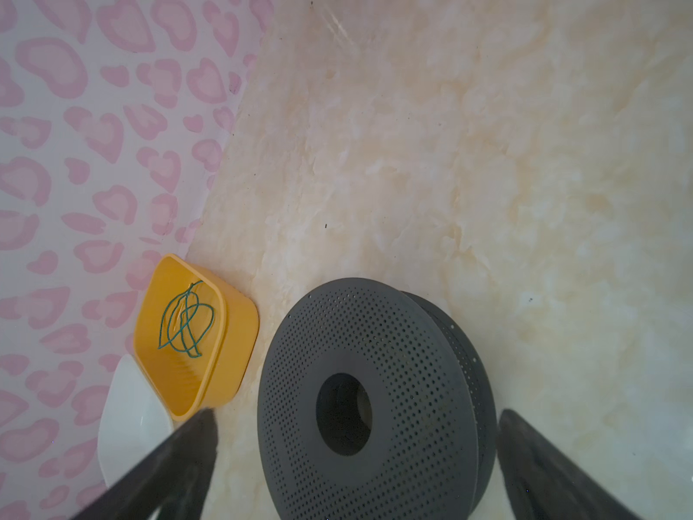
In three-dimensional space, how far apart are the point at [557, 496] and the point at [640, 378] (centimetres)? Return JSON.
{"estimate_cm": 18}
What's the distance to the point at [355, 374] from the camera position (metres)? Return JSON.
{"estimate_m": 0.23}
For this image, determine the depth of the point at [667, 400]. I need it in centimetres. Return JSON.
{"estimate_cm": 17}
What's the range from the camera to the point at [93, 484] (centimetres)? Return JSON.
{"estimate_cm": 59}
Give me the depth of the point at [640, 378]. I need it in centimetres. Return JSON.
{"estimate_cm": 18}
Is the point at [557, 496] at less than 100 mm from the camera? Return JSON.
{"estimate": true}
